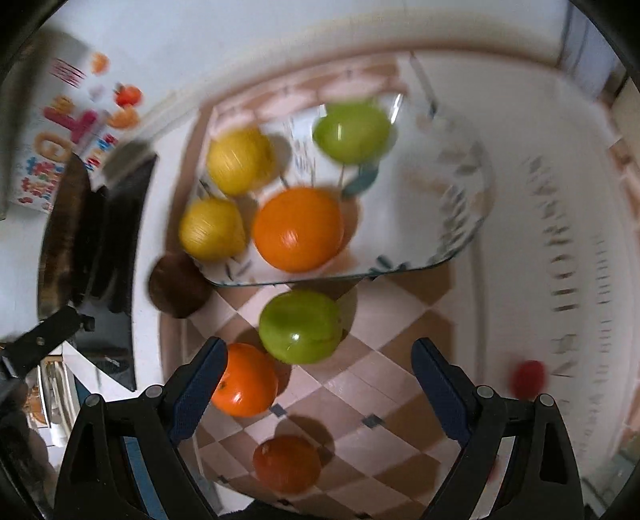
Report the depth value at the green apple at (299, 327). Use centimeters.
14.6
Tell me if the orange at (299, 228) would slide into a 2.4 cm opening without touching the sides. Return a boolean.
false
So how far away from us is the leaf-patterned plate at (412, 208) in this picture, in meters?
0.169
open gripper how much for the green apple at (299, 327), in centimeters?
5.4
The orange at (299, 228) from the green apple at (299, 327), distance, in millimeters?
59
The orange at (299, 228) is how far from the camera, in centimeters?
14.3
